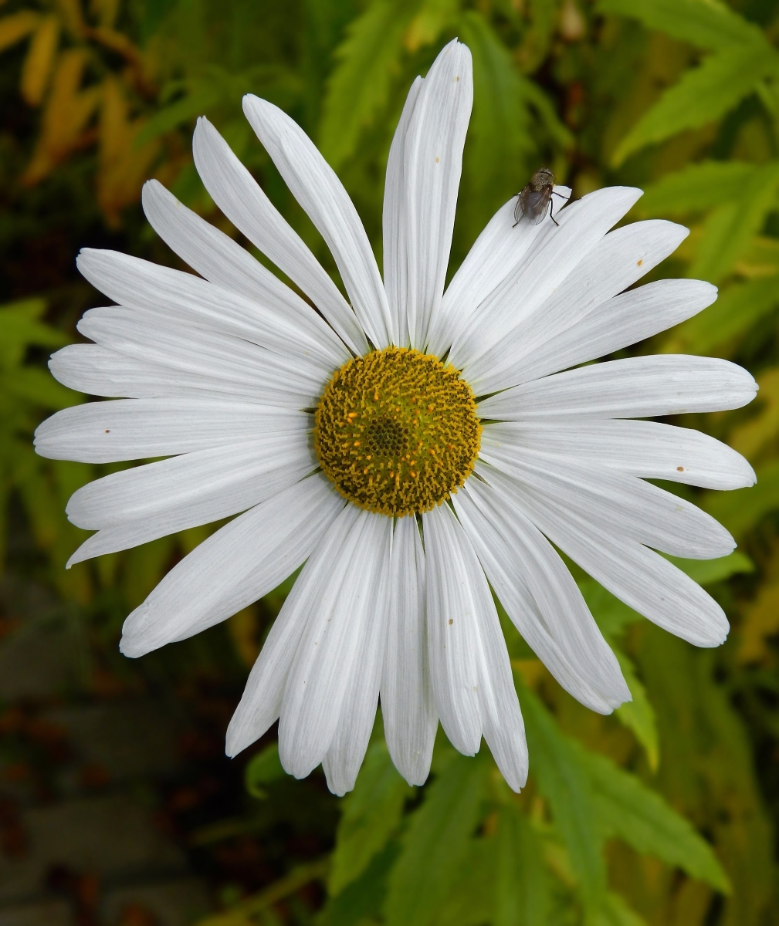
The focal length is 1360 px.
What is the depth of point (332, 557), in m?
0.171
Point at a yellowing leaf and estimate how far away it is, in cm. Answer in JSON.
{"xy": [40, 61], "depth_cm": 26.2}
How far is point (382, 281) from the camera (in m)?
0.167
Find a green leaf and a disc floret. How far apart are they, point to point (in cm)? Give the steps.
Green leaf: at (567, 795), depth ≈ 19.5 cm
Disc floret: at (397, 430), depth ≈ 16.7 cm
Difference in the image plane ≈ 5.7 cm
Depth difference = 19.5 − 16.7 = 2.8 cm
Total distance = √(difference in the image plane² + depth difference²) = √(5.7² + 2.8²) = 6.4 cm
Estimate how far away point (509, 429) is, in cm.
17.0
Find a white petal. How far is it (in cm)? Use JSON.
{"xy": [430, 187], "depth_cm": 15.7}
